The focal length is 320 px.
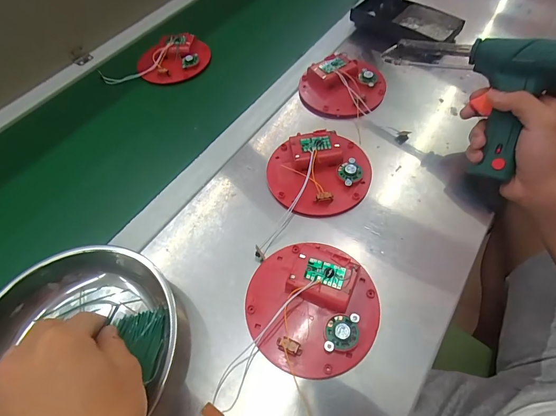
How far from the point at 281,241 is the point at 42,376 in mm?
225

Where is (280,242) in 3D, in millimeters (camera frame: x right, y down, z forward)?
(3, 38, 351)

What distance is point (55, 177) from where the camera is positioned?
21.06 inches

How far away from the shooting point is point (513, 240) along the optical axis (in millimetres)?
507

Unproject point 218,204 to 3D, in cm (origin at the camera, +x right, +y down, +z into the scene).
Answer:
(-7.1, -0.5, 38.3)

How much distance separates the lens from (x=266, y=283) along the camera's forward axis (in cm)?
32.3

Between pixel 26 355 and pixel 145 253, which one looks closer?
pixel 26 355

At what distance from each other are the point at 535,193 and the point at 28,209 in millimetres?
683

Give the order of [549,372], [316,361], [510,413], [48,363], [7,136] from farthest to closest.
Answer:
[7,136] > [549,372] > [510,413] > [316,361] > [48,363]

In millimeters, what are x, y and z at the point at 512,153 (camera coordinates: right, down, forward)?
(242, -56, 331)

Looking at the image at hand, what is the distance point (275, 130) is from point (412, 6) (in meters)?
0.33

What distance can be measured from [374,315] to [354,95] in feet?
0.94

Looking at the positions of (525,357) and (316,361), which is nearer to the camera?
(316,361)

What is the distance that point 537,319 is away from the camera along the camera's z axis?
440 mm

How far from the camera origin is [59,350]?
19.4cm

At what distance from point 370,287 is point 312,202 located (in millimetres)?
111

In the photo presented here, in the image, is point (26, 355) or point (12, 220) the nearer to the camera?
point (26, 355)

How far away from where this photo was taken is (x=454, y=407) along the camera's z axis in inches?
15.15

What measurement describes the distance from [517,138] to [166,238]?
1.261 ft

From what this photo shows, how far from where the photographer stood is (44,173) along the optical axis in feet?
1.72

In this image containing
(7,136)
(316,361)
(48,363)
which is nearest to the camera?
(48,363)

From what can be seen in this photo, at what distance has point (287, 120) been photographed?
17.73 inches

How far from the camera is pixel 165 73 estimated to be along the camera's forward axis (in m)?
0.52
